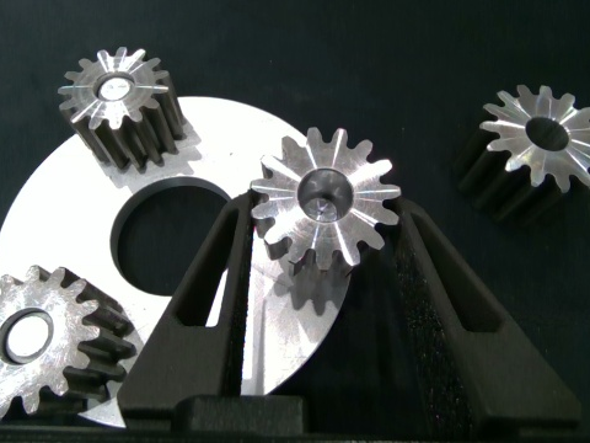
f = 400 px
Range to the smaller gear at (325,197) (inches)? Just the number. 4.6
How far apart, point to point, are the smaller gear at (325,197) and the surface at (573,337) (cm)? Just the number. 10.9
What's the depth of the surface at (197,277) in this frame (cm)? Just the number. 9.0
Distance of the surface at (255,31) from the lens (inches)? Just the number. 8.1
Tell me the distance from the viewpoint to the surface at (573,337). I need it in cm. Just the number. 14.6
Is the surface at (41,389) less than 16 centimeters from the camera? Yes
